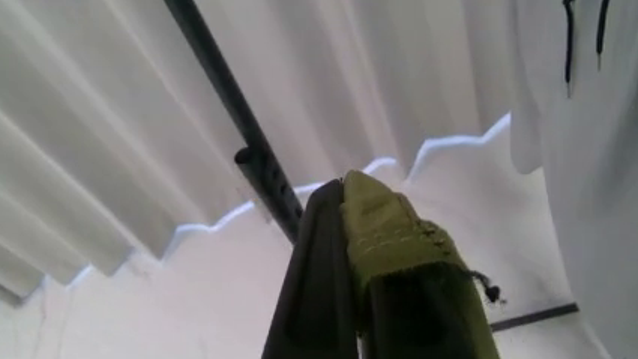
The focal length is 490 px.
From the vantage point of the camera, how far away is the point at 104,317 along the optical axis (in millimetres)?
1374

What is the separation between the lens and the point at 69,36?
3.295 feet

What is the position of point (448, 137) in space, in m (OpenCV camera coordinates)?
(0.356, -0.114, 1.359)

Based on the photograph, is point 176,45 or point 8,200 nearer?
point 176,45

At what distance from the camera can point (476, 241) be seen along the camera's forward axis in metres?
1.169

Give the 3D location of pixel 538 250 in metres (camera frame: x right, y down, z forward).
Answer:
(0.496, 0.161, 1.105)

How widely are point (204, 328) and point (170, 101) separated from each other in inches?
23.00

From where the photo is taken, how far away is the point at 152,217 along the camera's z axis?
140.4 cm

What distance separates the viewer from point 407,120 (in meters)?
1.278

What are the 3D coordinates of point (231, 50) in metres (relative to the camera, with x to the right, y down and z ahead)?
(-0.193, -0.286, 1.090)

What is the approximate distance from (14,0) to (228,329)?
2.841 feet

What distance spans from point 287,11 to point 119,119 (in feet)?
1.595

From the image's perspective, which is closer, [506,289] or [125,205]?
[506,289]

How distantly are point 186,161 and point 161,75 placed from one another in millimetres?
279

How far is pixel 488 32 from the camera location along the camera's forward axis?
1.120m

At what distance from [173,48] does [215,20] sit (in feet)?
0.364

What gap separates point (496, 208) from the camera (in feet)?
3.973

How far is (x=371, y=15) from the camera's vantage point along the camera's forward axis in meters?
1.060

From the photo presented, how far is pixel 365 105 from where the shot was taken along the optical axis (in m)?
1.235

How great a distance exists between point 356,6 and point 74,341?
1180mm
